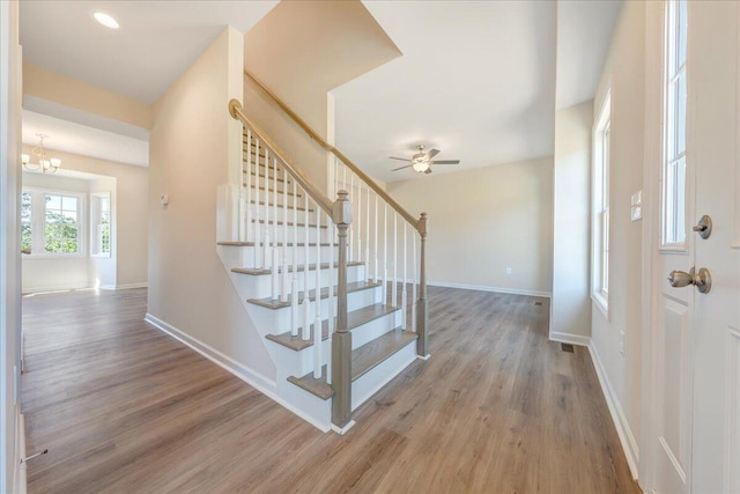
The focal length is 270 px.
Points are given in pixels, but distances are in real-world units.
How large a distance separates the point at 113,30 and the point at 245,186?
152cm

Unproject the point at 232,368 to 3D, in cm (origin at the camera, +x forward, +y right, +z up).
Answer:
(203, -102, -90)

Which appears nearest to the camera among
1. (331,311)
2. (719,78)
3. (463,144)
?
(719,78)

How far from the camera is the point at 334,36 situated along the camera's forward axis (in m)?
2.81

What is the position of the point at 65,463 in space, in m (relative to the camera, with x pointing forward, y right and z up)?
(1.20, -1.34, -0.95)

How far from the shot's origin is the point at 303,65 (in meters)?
3.10

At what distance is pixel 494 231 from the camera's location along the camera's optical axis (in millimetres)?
5664

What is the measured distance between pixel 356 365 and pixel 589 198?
262 cm

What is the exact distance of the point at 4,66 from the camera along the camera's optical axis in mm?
654

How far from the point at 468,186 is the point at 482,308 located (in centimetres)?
287

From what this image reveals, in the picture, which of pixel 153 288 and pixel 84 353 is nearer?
pixel 84 353

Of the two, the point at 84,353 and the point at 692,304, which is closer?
the point at 692,304

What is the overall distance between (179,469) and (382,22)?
2986mm

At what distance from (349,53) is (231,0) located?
1.10 m

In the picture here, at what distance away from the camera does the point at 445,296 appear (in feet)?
16.5

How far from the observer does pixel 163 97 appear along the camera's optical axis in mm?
2969

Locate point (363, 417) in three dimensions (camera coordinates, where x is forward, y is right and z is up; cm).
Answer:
(154, -4, -96)

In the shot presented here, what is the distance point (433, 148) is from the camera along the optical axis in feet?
15.7

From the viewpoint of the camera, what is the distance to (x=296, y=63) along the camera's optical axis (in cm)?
317

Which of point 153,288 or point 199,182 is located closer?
point 199,182

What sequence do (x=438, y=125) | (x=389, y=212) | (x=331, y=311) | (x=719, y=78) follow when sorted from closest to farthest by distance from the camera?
(x=719, y=78)
(x=331, y=311)
(x=438, y=125)
(x=389, y=212)

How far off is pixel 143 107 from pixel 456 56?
11.2ft

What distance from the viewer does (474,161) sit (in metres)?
5.42
